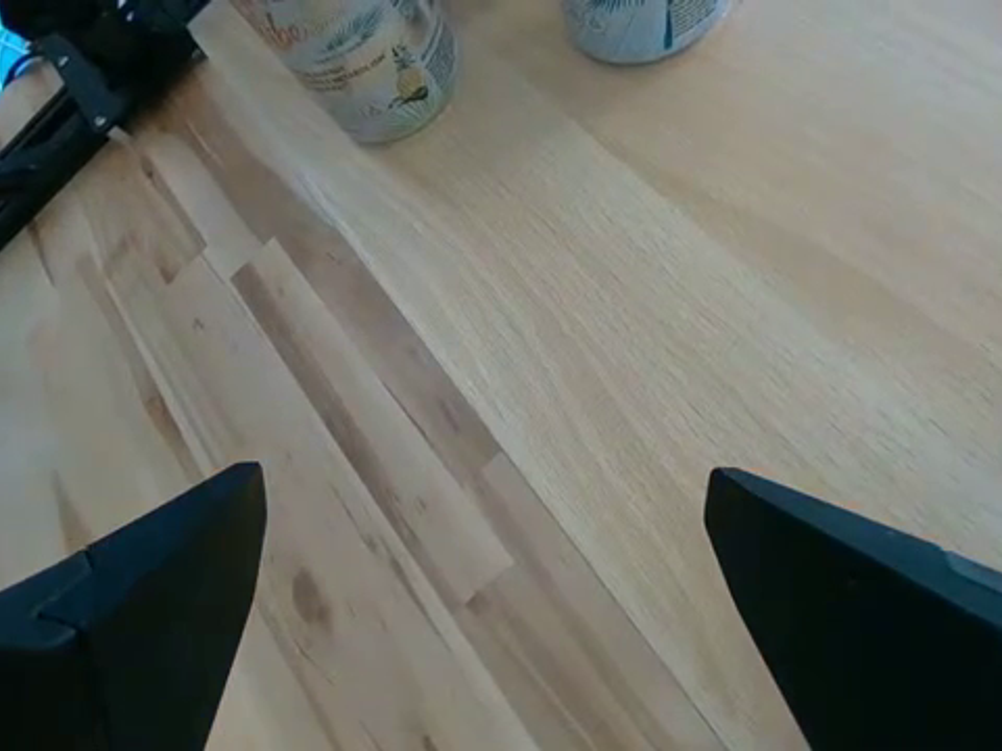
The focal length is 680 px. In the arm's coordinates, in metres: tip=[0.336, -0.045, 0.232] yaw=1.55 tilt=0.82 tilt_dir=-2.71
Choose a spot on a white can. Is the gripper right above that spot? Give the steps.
White can: pixel (364, 49)
Where the gripper would land: (616, 546)
Gap right in the image ~ -0.056 m
Gap up in the image ~ 0.154 m
Image right, in the arm's axes = (cos(yaw), sin(yaw)) = (cos(1.55), sin(1.55)) = (0.021, 1.000)
Image up, in the arm's axes = (-sin(yaw), cos(yaw)) = (-1.000, 0.021)
Move = gap right * image right + gap up * image up = -0.056 * (0.021, 1.000) + 0.154 * (-1.000, 0.021) = (-0.155, -0.053) m
Goal = tip + move = (0.336, -0.045) + (-0.155, -0.053) = (0.181, -0.098) m
Length of the move = sqrt((-0.155)**2 + (-0.053)**2) = 0.164 m
Lined up (within 0.02 m)? 0.164 >= 0.02, so no
